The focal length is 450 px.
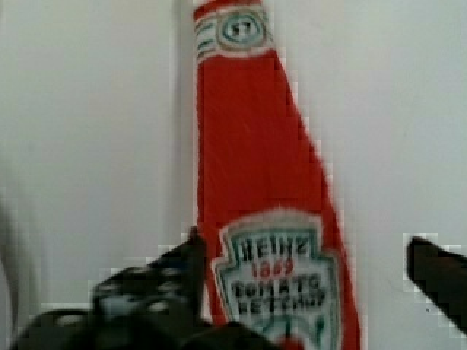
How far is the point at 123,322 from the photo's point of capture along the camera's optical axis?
103 millimetres

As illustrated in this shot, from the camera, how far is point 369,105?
20.5 centimetres

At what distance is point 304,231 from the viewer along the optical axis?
6.90 inches

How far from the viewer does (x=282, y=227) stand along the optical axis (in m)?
0.17

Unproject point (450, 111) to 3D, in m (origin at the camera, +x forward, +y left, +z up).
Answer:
(0.203, -0.096, 0.028)

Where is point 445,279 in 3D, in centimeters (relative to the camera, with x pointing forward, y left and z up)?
(14.6, -6.7, -3.3)

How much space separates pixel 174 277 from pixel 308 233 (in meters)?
0.06

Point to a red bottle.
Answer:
[251,159]

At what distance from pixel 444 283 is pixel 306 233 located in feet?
0.16

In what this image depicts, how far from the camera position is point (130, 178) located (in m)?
0.20

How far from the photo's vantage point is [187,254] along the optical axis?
14.8cm

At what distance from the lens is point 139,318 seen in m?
0.10

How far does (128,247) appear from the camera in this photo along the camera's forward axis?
0.20 metres
